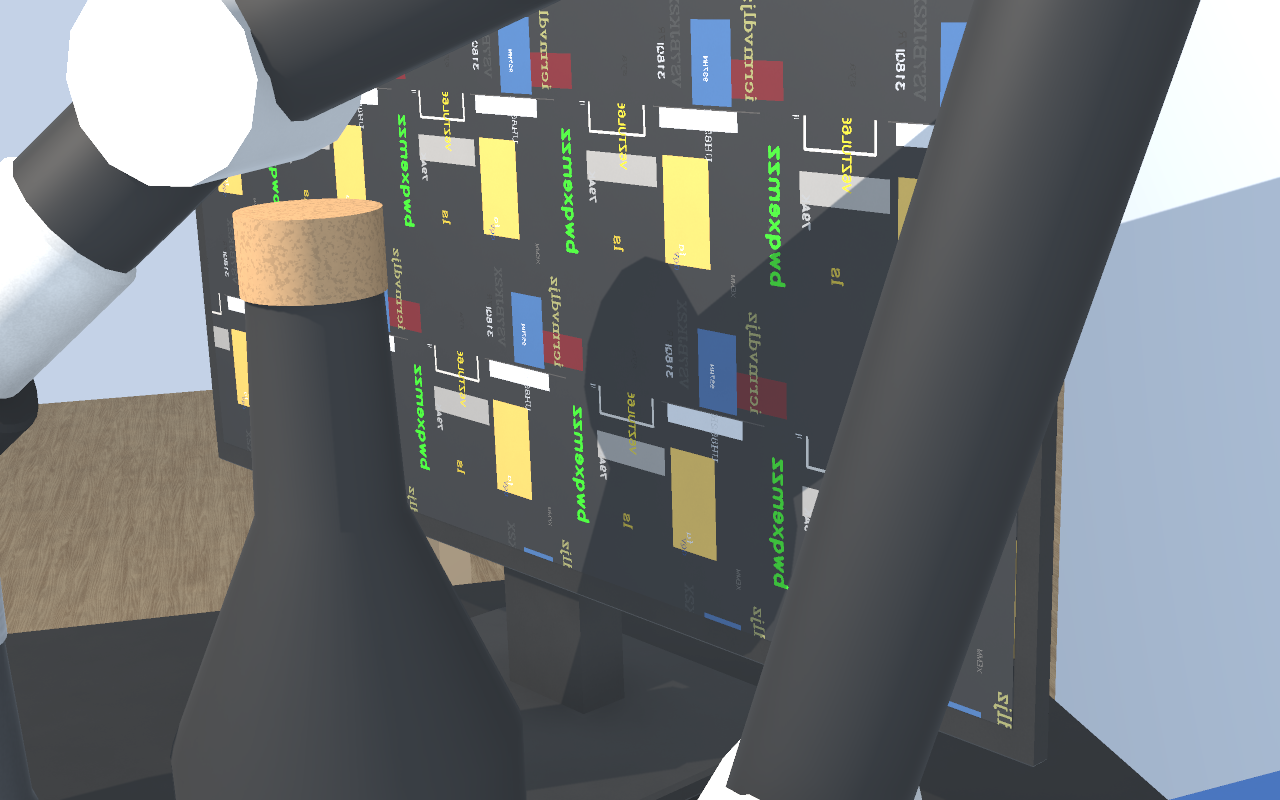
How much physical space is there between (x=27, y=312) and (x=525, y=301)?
0.249 m

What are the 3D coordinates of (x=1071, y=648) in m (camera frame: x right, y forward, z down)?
(0.270, 1.104, 0.155)

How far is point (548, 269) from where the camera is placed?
75.2cm

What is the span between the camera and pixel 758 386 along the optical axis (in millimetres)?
670

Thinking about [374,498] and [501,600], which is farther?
[501,600]

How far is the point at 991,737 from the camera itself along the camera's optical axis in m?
0.617

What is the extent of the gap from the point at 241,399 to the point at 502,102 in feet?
0.998

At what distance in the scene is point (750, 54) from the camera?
0.640 meters

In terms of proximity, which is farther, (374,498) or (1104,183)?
(1104,183)

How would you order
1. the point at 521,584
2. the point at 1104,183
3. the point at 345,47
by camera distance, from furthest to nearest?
the point at 521,584, the point at 345,47, the point at 1104,183

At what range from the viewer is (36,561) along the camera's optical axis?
3.349m

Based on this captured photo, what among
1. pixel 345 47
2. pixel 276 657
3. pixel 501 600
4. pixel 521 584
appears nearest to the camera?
pixel 276 657

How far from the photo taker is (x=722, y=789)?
0.497 metres

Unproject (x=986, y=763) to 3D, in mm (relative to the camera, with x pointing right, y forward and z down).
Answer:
(151, 772, 159)

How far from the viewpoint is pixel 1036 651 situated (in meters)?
0.595

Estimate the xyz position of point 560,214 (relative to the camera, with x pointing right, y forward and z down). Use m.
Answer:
(-0.033, 0.739, -0.078)

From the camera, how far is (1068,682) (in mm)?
1113

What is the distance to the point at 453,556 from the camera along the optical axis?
1.898 m

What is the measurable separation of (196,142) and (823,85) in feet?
0.710

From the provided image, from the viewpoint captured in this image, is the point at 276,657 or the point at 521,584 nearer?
the point at 276,657

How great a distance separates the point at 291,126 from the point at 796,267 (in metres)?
0.191

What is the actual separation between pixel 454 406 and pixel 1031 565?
324mm

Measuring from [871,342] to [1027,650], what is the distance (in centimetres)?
19.2
